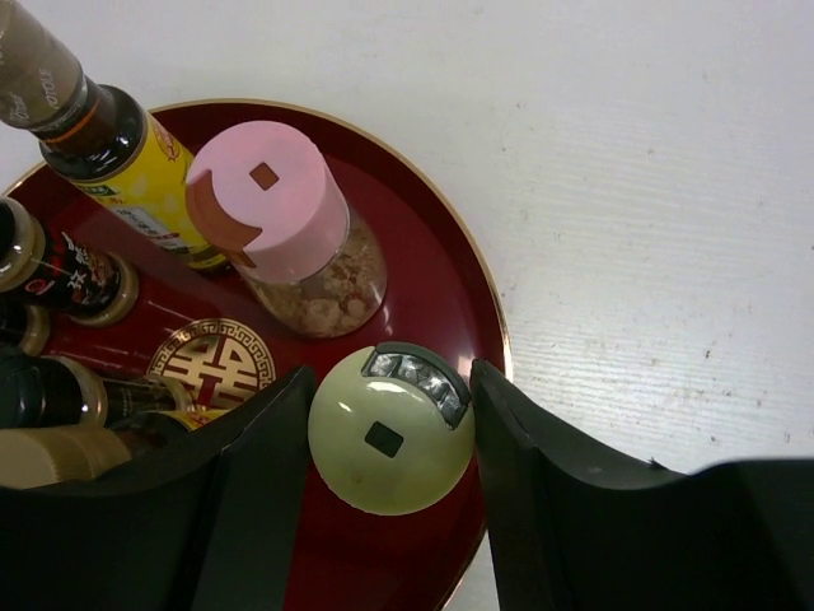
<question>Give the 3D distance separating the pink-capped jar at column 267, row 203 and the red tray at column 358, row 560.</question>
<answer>About 16.9 cm</answer>
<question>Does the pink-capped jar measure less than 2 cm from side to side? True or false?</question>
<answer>False</answer>
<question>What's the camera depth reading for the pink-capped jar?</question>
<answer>About 15.7 cm</answer>
